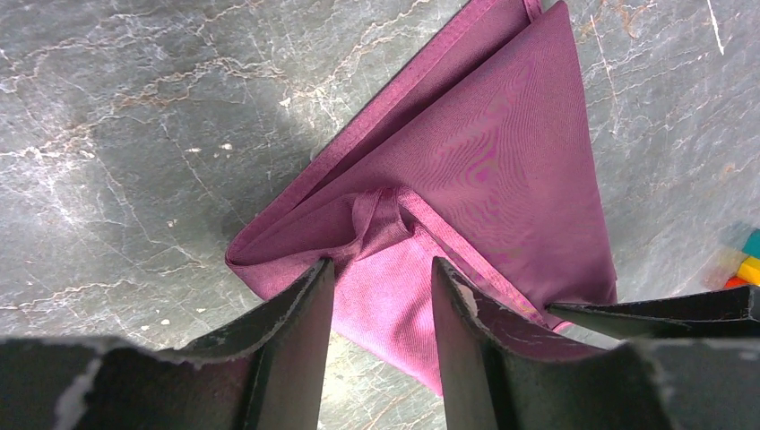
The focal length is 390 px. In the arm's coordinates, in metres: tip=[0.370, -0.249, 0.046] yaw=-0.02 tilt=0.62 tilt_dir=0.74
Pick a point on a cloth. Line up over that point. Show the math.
Cloth: at (452, 176)
Going straight down, the gripper lands at: (358, 240)
Offset right in the image ≈ 0.054 m
Offset up in the image ≈ 0.016 m
Image right, in the arm's axes = (cos(yaw), sin(yaw)) = (cos(-0.02), sin(-0.02)) = (1.000, -0.020)
Image up, in the arm's axes = (-sin(yaw), cos(yaw)) = (0.020, 1.000)
Move = offset right × image right + offset up × image up = 0.054 × (1.000, -0.020) + 0.016 × (0.020, 1.000) = (0.054, 0.015) m
Goal = tip + move = (0.370, -0.249) + (0.054, 0.015) = (0.424, -0.234) m
Length of the move = √(0.054² + 0.015²) = 0.056 m
Already lined up (within 0.02 m)? 0.056 ≥ 0.02, so no
